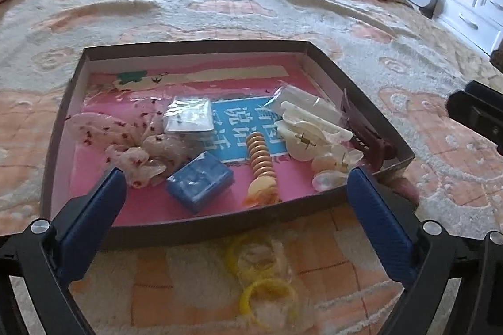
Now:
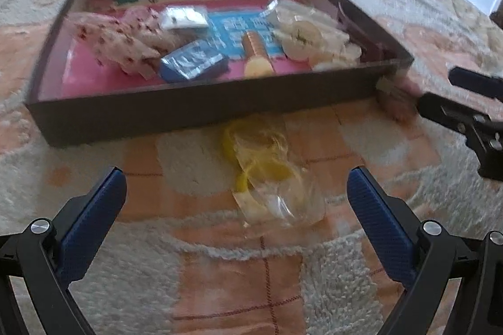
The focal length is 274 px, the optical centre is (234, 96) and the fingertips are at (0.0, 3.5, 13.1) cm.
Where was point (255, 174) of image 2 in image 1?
[255, 295]
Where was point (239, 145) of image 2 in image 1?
[242, 262]
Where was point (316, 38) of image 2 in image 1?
[320, 141]
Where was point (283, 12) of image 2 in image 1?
[288, 107]
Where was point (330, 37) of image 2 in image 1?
[334, 137]
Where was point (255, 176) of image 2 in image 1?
[255, 298]
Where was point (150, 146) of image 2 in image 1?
[161, 260]
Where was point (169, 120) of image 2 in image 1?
[178, 239]
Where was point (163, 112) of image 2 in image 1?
[172, 235]
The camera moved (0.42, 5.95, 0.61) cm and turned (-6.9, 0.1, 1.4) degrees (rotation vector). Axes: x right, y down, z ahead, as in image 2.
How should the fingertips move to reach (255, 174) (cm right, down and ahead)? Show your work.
Match in image 1: (255, 295)
Lens distortion: too large to triangulate
Depth by eye ≈ 13.6 cm
Right of the camera = (x - centre x) * depth / focal length = (255 - 234) * 13.6 / 274 = 1.0 cm
Down from the camera = (y - centre y) * depth / focal length = (174 - 96) * 13.6 / 274 = 3.9 cm
From the fingertips = (right, down, depth) - fingertips = (1.0, 3.9, 13.6) - (0.0, 3.5, 13.1) = (1.0, 0.4, 0.5) cm
Between the fingers? yes
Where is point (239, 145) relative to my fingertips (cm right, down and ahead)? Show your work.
Match in image 1: (242, 262)
Lens distortion: too large to triangulate
Depth by eye ≈ 15.3 cm
Right of the camera = (x - centre x) * depth / focal length = (239 - 234) * 15.3 / 274 = 0.3 cm
Down from the camera = (y - centre y) * depth / focal length = (145 - 96) * 15.3 / 274 = 2.7 cm
From the fingertips = (right, down, depth) - fingertips = (0.3, 2.7, 15.3) - (0.0, 3.5, 13.1) = (0.3, -0.8, 2.2) cm
Between the fingers? no
